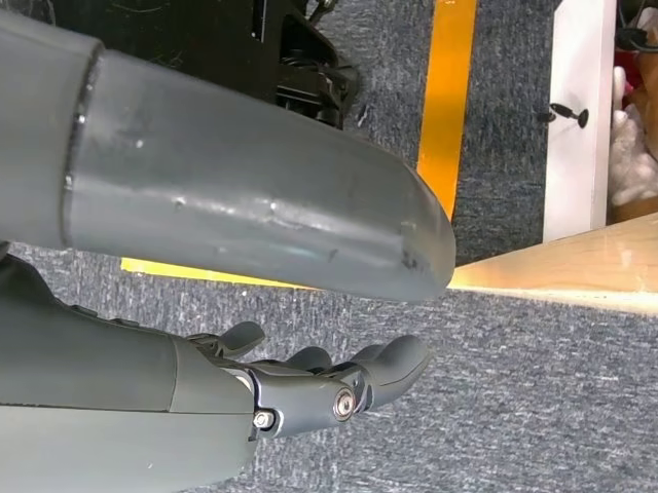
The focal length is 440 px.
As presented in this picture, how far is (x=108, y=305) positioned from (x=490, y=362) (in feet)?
2.033

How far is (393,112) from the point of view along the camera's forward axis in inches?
27.06

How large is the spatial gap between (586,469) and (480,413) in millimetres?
155

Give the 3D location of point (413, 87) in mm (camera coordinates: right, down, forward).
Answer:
(129, -242, 682)

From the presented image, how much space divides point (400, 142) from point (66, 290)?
615mm

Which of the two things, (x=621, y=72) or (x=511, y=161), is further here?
(x=511, y=161)

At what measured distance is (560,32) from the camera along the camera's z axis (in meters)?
0.625

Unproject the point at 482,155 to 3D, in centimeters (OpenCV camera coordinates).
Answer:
(22.5, -13.4, 66.2)

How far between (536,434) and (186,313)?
0.556 metres

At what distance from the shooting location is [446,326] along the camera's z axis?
0.663m

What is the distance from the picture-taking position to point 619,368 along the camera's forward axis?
24.52 inches

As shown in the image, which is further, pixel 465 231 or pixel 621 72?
pixel 465 231

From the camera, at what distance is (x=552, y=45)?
2.117 ft

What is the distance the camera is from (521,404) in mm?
638

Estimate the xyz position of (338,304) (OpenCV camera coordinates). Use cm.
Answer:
(1.5, 9.0, 68.8)

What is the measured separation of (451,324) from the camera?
66.2 centimetres

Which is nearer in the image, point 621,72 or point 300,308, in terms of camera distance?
point 621,72

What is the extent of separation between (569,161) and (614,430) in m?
0.375

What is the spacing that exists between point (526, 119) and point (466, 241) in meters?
0.196

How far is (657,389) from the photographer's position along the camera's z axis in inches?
24.18

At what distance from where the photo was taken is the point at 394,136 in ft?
2.249
